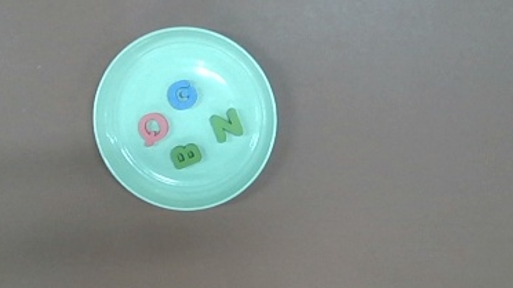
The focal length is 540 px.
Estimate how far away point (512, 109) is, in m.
0.586
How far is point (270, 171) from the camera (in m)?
0.610
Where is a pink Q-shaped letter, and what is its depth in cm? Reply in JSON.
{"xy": [153, 127], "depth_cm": 59.9}
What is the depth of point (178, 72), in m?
0.587
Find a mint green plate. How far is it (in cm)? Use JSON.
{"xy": [185, 102], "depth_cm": 59.2}
